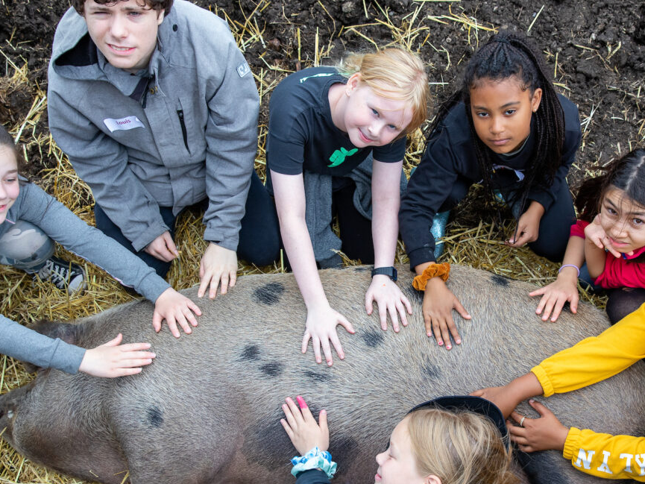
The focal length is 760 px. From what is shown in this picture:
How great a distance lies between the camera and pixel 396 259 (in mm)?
4070

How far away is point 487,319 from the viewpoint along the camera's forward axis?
11.4 feet

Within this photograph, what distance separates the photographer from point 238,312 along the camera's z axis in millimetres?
3582

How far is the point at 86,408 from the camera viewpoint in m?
3.56

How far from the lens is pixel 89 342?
12.2ft

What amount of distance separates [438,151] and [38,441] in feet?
7.65

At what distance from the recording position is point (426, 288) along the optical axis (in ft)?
11.4

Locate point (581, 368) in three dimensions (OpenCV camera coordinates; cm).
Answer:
(111, 54, 317)

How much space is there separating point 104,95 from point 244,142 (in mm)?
644

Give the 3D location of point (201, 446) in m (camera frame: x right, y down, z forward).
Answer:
(-0.53, 0.90, 3.36)

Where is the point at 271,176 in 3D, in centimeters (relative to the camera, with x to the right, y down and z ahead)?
(-22, -29, 351)

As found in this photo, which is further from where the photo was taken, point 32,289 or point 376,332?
point 32,289

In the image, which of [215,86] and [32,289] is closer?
[215,86]

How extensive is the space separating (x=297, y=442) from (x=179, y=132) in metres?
1.54

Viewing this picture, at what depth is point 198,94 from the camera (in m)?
3.57

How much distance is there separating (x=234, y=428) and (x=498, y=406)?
1.16m

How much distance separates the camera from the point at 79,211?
177 inches

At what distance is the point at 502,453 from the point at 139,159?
231 centimetres

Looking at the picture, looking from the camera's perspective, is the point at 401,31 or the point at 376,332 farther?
the point at 401,31

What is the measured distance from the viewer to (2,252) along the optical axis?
3911 mm

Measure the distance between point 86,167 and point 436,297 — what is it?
1.77 m
